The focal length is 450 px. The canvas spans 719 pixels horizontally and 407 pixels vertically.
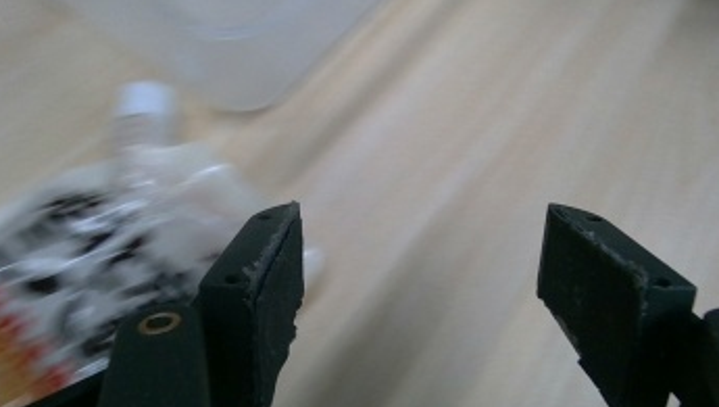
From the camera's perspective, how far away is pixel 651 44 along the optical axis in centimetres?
21.4

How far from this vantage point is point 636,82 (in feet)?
0.667

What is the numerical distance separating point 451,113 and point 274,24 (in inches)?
3.46

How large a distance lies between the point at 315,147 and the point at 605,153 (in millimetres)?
121

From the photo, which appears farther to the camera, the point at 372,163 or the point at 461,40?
the point at 461,40

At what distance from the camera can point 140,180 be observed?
0.492 ft

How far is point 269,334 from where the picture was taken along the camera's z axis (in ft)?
0.238

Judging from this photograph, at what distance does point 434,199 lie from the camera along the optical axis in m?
0.172

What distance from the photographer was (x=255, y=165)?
0.174 metres

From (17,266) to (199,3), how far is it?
0.130m

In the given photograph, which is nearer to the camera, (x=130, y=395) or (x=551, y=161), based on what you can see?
(x=130, y=395)

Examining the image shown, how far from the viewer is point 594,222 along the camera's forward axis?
0.254ft

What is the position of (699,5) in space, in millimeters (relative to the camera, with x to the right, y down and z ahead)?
(179, -105, 229)

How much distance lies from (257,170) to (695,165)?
0.598ft

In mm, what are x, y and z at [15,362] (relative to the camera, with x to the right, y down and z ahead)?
(-93, 43, 127)

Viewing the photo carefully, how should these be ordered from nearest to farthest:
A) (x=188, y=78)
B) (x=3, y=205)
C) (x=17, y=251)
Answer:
(x=17, y=251) < (x=3, y=205) < (x=188, y=78)

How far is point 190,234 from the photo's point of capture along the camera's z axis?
0.478 ft

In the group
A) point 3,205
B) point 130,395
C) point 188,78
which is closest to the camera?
point 130,395

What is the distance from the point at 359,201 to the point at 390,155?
24 mm

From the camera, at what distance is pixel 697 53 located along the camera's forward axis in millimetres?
214

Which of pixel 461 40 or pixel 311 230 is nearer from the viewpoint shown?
pixel 311 230

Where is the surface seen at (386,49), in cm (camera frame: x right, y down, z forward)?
(1.2, -6.9, 20.3)

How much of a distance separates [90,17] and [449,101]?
15.7cm
